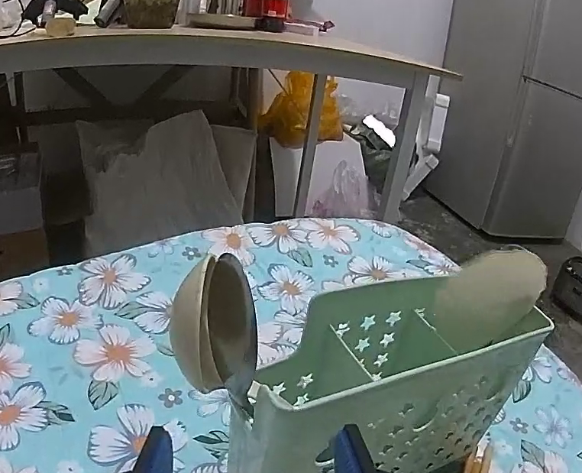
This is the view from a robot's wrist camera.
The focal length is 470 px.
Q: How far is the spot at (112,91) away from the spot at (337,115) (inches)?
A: 33.6 in.
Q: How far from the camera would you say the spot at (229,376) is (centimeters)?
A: 18.3 cm.
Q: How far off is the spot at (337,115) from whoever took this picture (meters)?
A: 1.825 m.
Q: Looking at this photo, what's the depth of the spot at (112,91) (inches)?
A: 61.5 in.
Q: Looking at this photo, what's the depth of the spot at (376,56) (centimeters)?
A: 74.8 cm.
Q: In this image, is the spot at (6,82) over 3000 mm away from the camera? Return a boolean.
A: False
